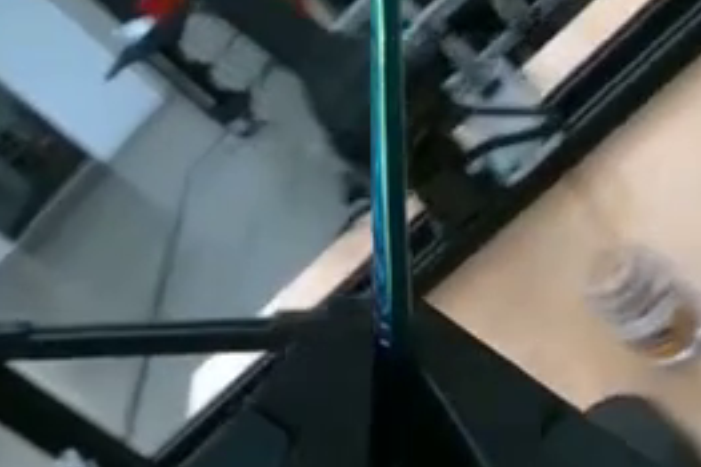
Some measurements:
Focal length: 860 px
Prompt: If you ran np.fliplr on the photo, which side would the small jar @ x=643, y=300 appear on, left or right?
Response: left

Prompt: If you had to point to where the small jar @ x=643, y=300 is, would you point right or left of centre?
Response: right

